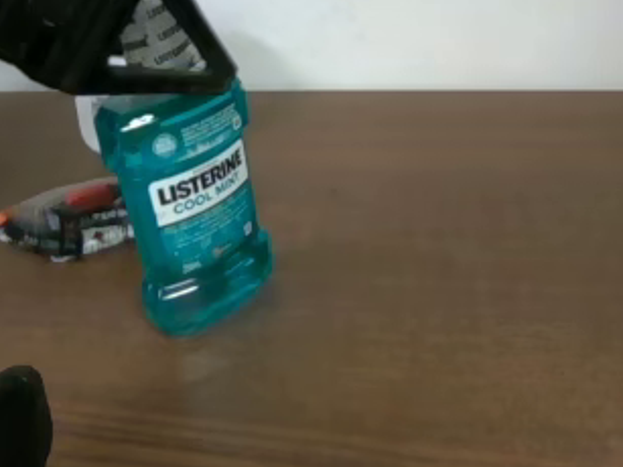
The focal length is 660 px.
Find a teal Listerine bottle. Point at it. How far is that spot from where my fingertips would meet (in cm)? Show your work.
Where the fingertips would meet: pixel (362, 403), depth ≈ 9.5 cm
Teal Listerine bottle: pixel (169, 132), depth ≈ 31.2 cm
Forward = object depth - fingertip depth = 31.2 - 9.5 = 21.7 cm
Right of the fingertips ≈ -9.2 cm
Down from the fingertips ≈ -4.9 cm
Distance = √(forward² + right² + down²) = √(21.7² + (-9.2)² + (-4.9)²) = 24.1 cm
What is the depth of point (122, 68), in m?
0.26
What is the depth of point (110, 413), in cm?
31.1
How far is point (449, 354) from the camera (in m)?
0.33
